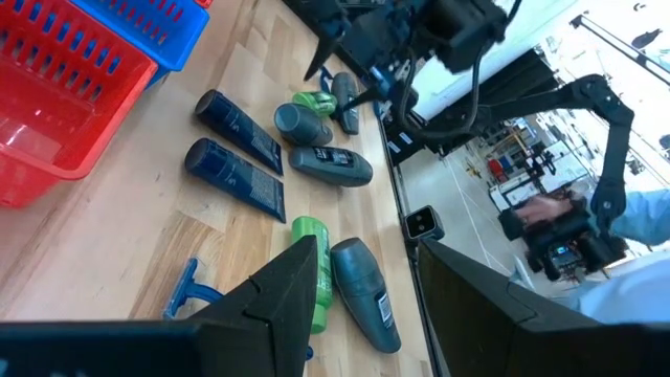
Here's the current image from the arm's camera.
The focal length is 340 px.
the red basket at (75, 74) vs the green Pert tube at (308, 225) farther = The green Pert tube.
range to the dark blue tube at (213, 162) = 0.241 m.
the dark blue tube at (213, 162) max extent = 0.082 m.
